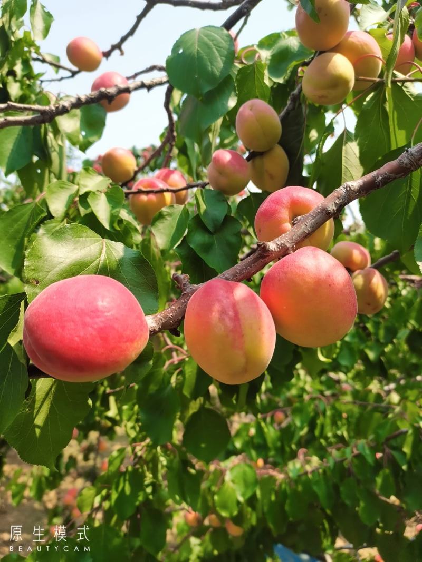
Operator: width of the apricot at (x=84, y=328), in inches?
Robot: 2.0
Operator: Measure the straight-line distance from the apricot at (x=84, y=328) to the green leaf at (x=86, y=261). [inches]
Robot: 2.4
